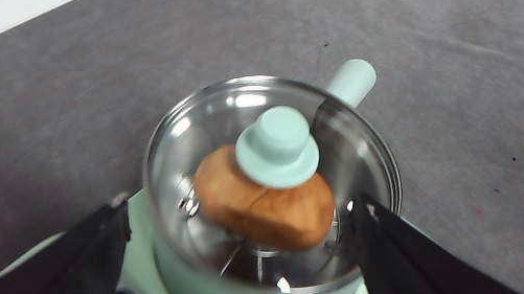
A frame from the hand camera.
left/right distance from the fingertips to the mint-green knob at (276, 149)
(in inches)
For the mint-green knob at (276, 149): 0.7 inches right.
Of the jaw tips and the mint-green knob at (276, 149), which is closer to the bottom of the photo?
The jaw tips are closer to the bottom edge than the mint-green knob at (276, 149).
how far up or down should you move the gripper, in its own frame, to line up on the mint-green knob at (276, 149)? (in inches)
Move 2.0 inches down.
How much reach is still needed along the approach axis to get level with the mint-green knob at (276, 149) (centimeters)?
About 13.4 centimeters.
